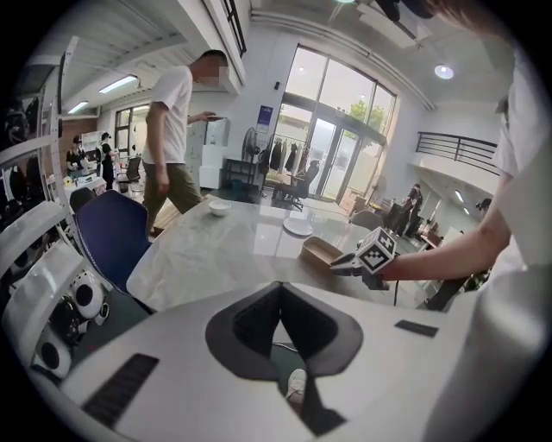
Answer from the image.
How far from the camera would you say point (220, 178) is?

2.82 meters

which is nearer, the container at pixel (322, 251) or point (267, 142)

the container at pixel (322, 251)

